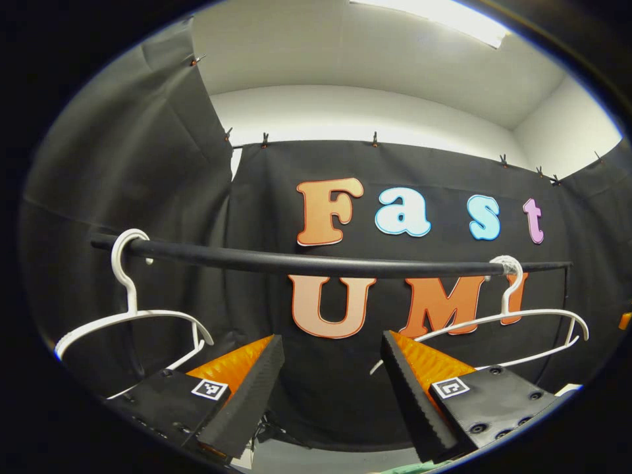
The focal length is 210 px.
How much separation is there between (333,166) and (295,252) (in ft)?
1.56

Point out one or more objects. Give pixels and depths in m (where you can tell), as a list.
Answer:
- bare white hanger (132, 316)
- black rail (319, 265): 0.158 m

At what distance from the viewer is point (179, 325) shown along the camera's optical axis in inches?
20.06

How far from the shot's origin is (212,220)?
2.489 ft

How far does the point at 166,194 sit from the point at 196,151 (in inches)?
9.92

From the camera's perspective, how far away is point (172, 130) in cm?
46.7

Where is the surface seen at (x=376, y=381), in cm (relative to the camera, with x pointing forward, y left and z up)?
(62.9, -23.0, -65.9)

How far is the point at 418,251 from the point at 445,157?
1.982 ft

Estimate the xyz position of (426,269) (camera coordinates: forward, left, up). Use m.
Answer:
(0.173, -0.102, -0.034)

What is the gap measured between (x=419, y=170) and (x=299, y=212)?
591 millimetres

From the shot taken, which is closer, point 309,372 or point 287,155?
point 309,372

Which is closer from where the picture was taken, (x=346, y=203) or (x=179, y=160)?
(x=179, y=160)

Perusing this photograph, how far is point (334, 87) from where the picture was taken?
4.244ft

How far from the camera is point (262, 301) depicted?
0.80 m

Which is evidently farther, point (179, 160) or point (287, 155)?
point (287, 155)

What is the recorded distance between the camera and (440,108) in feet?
3.84

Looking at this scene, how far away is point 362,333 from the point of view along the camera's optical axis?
2.243ft

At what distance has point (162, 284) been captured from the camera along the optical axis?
0.47 m
